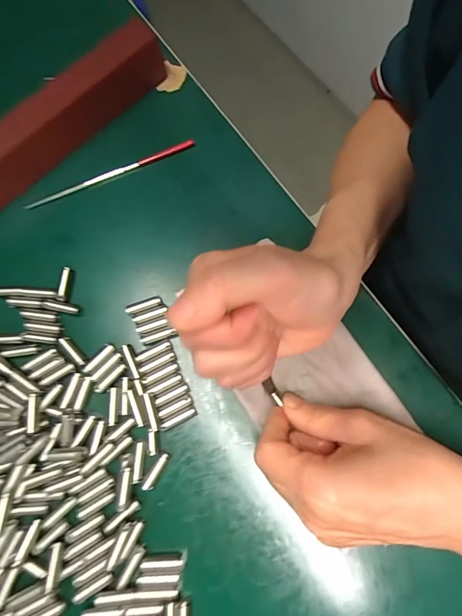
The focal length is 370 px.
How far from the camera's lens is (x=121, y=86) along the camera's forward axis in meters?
0.279

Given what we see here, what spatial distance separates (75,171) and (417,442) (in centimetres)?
29.4

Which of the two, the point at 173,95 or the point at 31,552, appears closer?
the point at 31,552

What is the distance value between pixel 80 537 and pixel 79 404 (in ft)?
0.264

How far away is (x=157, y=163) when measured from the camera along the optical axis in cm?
29.2

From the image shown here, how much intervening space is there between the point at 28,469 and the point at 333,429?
0.194 metres

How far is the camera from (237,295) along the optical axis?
0.152 m

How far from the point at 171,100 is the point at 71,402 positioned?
0.251m

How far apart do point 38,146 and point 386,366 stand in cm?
28.9

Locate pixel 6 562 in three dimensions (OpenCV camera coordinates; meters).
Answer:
(-0.139, 0.158, 0.229)

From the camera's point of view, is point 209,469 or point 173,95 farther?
point 173,95

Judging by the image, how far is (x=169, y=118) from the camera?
308 millimetres

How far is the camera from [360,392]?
0.239m

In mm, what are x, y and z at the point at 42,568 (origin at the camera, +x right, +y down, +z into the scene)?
(-116, 161, 227)

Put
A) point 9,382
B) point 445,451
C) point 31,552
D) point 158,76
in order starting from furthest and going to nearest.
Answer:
1. point 158,76
2. point 9,382
3. point 31,552
4. point 445,451

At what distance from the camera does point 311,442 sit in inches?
8.52

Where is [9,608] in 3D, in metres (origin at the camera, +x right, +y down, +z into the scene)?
(-0.133, 0.181, 0.222)

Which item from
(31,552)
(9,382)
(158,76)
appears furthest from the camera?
(158,76)

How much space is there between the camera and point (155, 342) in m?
0.255

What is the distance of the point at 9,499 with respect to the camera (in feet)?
0.762

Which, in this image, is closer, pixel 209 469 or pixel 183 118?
pixel 209 469

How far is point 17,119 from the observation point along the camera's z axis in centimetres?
25.7

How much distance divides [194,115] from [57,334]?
209 millimetres
